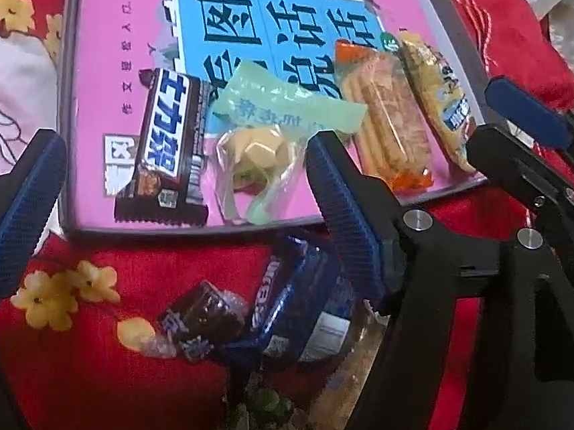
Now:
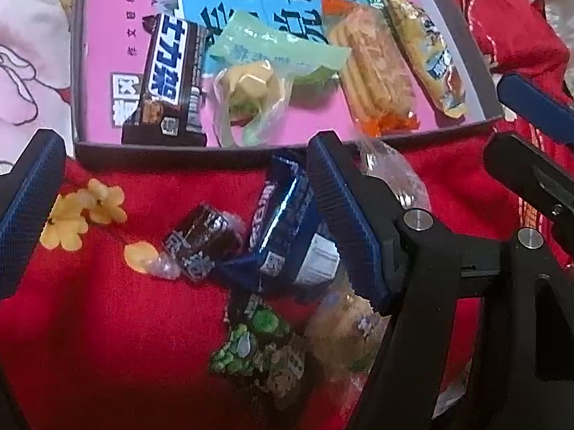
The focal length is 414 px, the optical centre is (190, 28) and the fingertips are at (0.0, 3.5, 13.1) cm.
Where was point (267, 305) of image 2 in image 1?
[268, 382]
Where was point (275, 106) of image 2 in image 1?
[284, 175]
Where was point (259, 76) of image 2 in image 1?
[267, 144]
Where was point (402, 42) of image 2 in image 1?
[418, 90]
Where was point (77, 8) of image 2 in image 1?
[67, 54]
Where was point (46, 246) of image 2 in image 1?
[33, 324]
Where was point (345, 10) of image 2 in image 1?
[360, 58]
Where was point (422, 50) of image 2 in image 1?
[439, 98]
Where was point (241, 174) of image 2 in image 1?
[244, 252]
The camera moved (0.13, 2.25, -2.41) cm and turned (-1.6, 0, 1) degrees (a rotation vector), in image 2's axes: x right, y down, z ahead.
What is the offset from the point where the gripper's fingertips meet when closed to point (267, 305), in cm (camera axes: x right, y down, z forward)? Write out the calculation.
Same point in image 1: (268, 382)
Lens distortion: too large to triangulate
Estimated depth ~ 16.0 cm
Right of the camera ~ 3.6 cm
Down from the camera ~ 13.0 cm
From the fingertips = (right, down, depth) - fingertips = (3.6, 13.0, 16.0) - (0.0, 3.5, 13.1) = (3.6, 9.5, 2.9) cm
Between the fingers? no
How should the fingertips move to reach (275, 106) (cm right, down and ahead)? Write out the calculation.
Same point in image 1: (284, 175)
Lens distortion: too large to triangulate
Estimated depth ~ 20.6 cm
Right of the camera ~ 4.4 cm
Down from the camera ~ 4.0 cm
From the fingertips = (right, down, depth) - fingertips = (4.4, 4.0, 20.6) - (0.0, 3.5, 13.1) = (4.4, 0.5, 7.5) cm
Between the fingers? no
